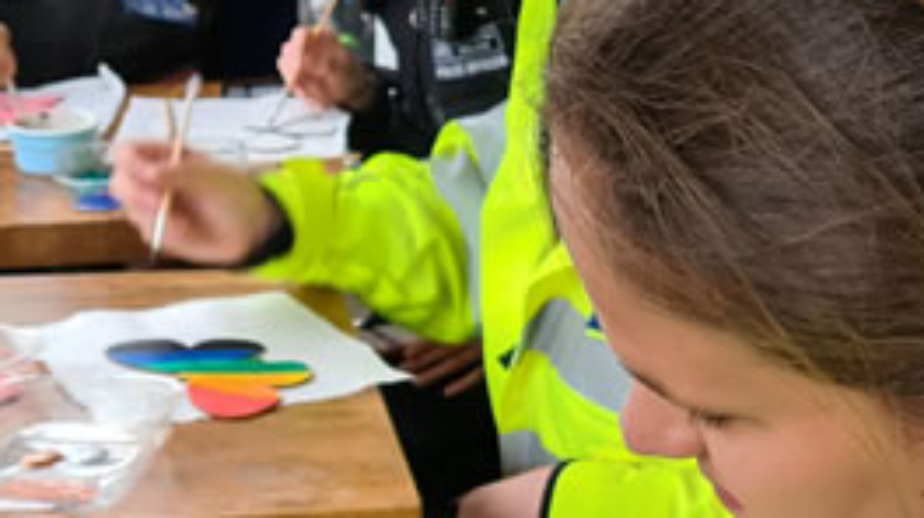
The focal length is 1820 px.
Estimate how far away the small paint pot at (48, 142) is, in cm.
281.4
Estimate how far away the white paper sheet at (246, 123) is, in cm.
309.6
